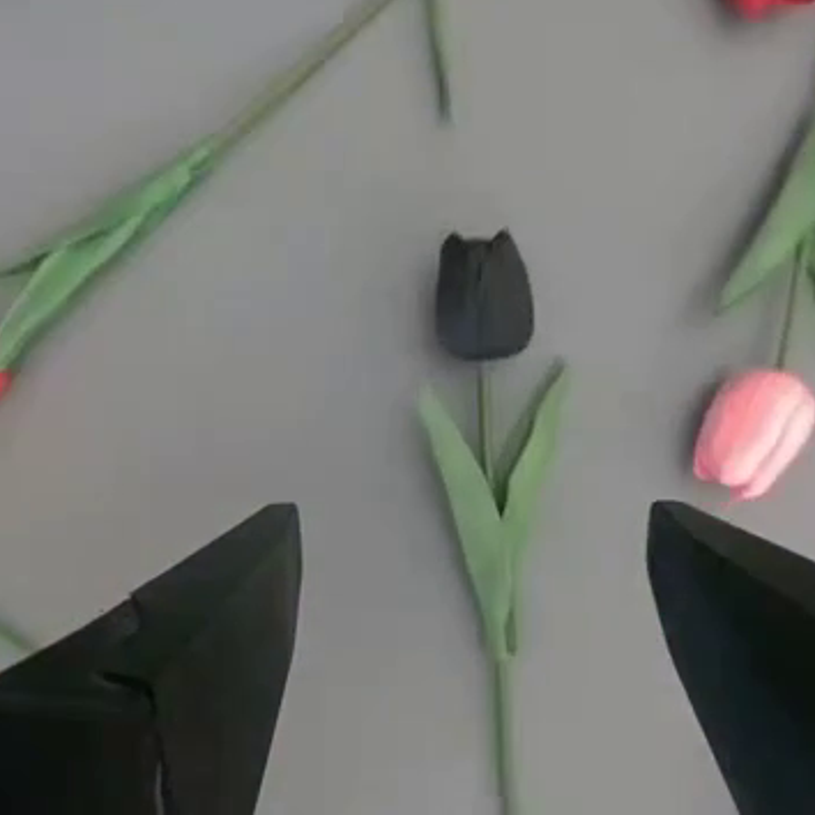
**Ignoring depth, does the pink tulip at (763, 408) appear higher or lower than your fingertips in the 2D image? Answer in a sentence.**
The pink tulip at (763, 408) is higher in the 2D image.

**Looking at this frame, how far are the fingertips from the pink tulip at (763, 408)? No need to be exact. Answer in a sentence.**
The pink tulip at (763, 408) sits 19 cm from the gripper's fingertips.

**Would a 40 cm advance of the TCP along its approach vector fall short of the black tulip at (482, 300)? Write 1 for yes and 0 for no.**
0

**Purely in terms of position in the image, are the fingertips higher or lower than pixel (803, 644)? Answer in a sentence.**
In the image, the fingertips appear higher than pixel (803, 644).

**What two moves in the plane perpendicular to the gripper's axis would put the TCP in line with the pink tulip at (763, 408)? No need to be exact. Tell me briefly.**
Move 11 cm to the right and 4 cm down.

